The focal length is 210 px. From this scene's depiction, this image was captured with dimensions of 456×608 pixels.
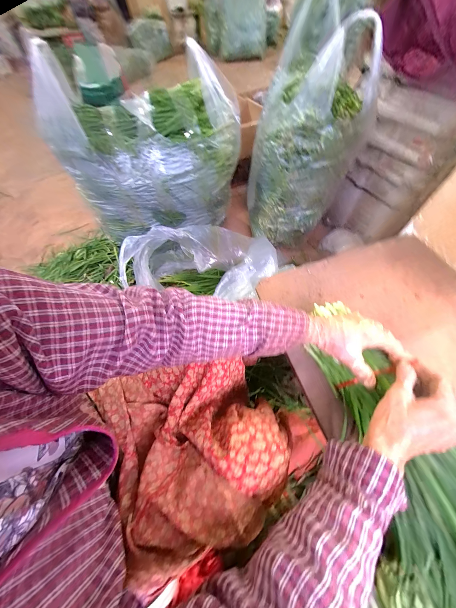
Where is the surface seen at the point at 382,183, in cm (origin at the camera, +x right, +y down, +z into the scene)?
(60.2, -47.0, 81.2)

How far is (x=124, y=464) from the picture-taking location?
300 millimetres

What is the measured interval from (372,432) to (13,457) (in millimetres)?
345

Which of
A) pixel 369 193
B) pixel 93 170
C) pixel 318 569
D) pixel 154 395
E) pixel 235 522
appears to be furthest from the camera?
pixel 369 193

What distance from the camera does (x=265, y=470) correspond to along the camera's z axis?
267 millimetres

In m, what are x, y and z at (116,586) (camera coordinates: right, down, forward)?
(-0.098, 0.248, 0.183)

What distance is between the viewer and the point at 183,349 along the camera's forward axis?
30.1 centimetres

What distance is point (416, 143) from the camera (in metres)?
0.645

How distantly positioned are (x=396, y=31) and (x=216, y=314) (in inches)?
37.60

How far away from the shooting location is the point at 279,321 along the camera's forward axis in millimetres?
302

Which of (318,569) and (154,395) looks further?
(154,395)

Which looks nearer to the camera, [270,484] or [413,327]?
[270,484]

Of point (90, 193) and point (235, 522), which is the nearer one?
point (235, 522)

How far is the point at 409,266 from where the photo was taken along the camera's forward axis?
0.479 metres

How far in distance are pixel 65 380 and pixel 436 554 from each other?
1.606 feet

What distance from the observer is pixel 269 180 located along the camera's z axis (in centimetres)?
78.0

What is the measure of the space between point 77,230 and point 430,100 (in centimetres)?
161.8

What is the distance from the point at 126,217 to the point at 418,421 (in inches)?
37.66

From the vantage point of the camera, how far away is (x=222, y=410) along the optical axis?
37.2 centimetres

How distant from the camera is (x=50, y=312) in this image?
190 mm

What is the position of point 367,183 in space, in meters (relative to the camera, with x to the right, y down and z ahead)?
(0.574, -0.495, 0.855)

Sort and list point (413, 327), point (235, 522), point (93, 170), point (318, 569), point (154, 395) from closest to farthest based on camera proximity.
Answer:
point (318, 569), point (235, 522), point (154, 395), point (413, 327), point (93, 170)

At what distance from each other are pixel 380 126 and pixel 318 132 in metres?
0.282
